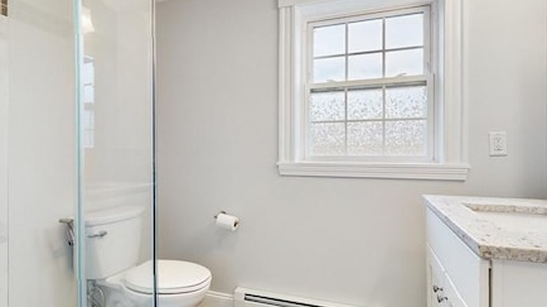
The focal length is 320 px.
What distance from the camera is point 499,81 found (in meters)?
1.56

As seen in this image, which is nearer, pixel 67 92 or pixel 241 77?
pixel 67 92

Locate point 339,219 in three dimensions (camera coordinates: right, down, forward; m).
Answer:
(0.37, 0.37, 1.81)

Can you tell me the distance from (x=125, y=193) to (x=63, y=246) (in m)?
0.65

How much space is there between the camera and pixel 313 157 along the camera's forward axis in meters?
1.96

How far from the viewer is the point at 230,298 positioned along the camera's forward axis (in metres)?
2.01

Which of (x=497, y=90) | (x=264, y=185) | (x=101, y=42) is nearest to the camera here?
(x=101, y=42)

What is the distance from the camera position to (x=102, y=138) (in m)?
1.07

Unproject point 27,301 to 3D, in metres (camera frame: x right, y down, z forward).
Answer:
(-1.11, 0.66, 1.40)

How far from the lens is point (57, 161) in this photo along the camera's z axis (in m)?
1.48

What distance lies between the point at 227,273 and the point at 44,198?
111 cm

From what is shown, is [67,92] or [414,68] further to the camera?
[414,68]

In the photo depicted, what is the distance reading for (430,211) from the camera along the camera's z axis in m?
1.42

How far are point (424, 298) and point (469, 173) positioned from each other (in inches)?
26.9

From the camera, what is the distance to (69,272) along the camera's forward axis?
1.53m

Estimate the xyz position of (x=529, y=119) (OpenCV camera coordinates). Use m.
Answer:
(1.21, -0.16, 1.53)

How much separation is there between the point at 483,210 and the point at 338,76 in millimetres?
1041

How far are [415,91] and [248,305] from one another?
1.58 m

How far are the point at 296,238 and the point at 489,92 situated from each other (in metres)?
1.26

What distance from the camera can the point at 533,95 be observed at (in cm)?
152

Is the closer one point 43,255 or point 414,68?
point 43,255

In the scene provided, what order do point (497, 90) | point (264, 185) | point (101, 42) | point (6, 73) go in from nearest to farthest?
point (101, 42), point (6, 73), point (497, 90), point (264, 185)

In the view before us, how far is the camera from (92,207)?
107 cm
